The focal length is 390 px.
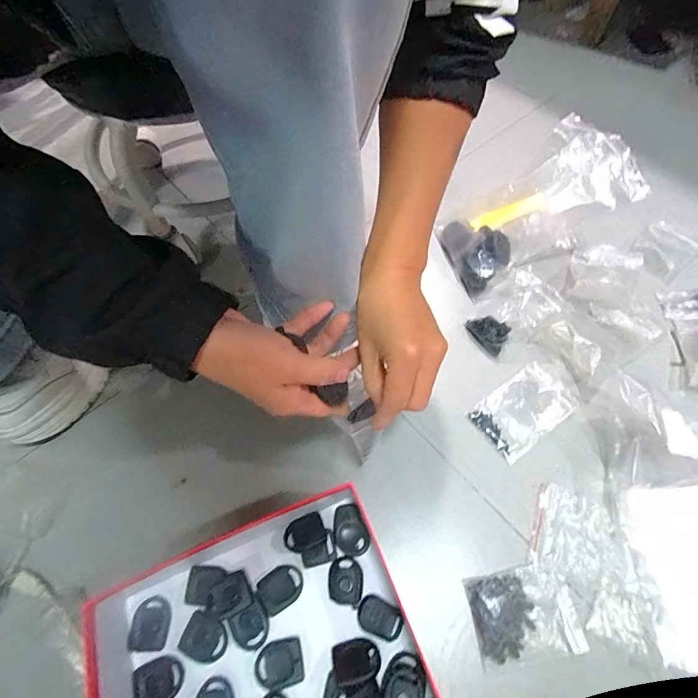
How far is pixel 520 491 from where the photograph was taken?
1.282 ft

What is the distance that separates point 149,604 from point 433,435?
30.8 cm

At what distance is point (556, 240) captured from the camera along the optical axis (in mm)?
533

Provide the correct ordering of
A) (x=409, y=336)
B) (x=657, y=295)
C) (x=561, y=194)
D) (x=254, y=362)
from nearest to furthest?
(x=254, y=362) < (x=409, y=336) < (x=561, y=194) < (x=657, y=295)

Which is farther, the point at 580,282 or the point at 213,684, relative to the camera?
the point at 580,282

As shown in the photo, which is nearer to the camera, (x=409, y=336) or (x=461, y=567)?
(x=409, y=336)

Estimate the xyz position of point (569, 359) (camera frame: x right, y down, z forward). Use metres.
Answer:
(0.253, 0.013, 0.449)

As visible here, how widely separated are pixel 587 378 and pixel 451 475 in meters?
0.188

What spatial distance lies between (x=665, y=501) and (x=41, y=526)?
0.601m

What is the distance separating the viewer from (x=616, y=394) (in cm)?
43.5

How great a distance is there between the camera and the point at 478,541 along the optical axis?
0.370m

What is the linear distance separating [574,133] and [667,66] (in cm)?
50.9

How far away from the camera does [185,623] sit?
340 mm

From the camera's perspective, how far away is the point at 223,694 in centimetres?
31.7

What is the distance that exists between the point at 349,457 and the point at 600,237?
44.8 cm

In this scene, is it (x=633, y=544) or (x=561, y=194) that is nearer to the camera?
(x=633, y=544)

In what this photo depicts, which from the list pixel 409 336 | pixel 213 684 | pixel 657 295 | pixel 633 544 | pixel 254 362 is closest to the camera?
pixel 254 362

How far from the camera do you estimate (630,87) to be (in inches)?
29.06

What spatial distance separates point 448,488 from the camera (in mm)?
396

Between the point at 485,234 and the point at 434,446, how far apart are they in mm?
283

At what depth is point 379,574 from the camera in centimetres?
35.5

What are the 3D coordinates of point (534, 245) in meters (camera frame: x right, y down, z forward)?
(0.255, -0.142, 0.536)

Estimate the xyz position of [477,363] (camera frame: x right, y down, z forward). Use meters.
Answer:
(0.152, 0.017, 0.460)
